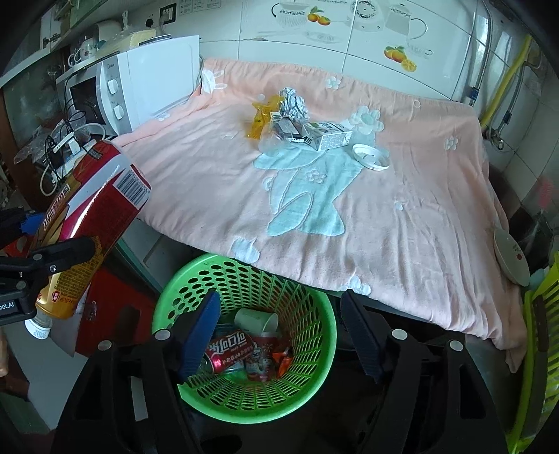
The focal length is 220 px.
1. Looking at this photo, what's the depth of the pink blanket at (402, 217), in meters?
0.34 meters.
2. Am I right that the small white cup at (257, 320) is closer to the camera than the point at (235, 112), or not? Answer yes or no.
Yes.
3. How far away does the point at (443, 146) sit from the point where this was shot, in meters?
0.42 meters.
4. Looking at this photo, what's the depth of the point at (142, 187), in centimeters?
13 centimeters.
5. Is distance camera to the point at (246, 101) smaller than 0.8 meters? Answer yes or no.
Yes.
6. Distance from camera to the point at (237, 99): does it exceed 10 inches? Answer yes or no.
Yes.
